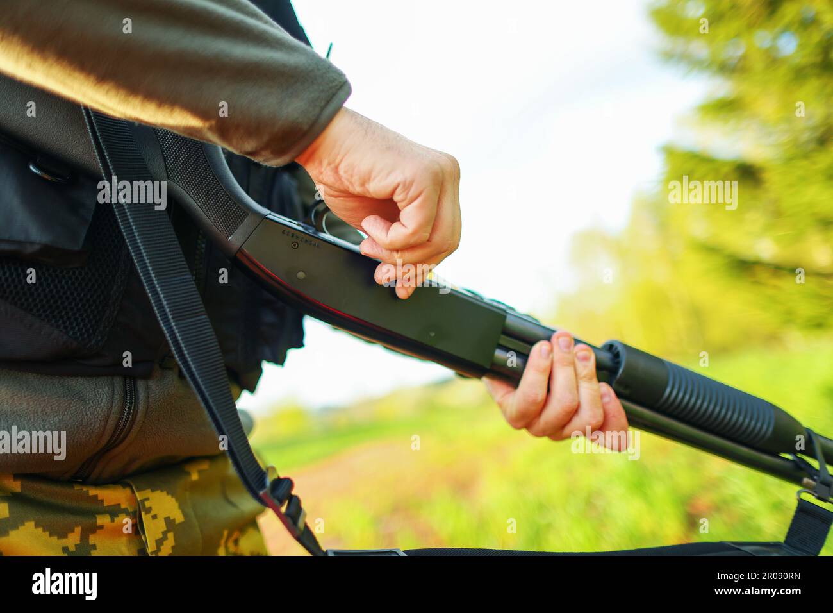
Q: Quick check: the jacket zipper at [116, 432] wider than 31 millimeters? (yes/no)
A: No.
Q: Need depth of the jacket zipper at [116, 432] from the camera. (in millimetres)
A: About 674 millimeters.
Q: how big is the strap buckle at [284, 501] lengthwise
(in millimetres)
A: About 61 millimeters.
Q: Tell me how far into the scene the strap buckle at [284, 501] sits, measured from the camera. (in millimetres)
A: About 641 millimeters.
